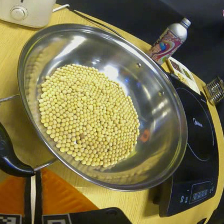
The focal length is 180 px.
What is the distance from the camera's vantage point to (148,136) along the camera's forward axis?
0.287 m

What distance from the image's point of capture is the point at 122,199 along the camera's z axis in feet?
0.742

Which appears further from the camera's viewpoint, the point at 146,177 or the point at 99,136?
the point at 99,136

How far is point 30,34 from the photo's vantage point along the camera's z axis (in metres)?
0.282

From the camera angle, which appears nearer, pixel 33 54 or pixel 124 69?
pixel 33 54

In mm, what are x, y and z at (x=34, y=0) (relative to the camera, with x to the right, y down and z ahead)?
(-119, -232, 230)

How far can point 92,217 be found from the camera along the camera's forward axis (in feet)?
0.251

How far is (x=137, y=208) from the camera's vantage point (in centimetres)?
23.5

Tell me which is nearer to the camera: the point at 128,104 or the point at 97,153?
the point at 97,153

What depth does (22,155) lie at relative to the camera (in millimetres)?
174

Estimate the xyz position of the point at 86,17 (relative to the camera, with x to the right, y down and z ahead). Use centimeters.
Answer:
(-4.9, -31.7, 44.5)

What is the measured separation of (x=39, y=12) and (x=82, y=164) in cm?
30.9

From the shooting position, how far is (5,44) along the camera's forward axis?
0.763 ft

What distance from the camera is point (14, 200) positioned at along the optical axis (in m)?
0.086

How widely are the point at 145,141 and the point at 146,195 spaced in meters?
0.104

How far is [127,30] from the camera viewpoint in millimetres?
653

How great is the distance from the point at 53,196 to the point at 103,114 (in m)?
0.178

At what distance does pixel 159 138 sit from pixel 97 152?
109 millimetres

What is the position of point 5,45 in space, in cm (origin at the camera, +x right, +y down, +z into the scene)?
(-17.5, -13.4, 23.2)

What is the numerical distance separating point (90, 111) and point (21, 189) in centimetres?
17.0

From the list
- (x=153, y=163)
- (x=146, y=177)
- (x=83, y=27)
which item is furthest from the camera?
(x=83, y=27)

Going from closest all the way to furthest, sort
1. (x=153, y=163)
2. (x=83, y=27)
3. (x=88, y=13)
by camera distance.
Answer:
1. (x=153, y=163)
2. (x=83, y=27)
3. (x=88, y=13)

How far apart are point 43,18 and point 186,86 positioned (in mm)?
394
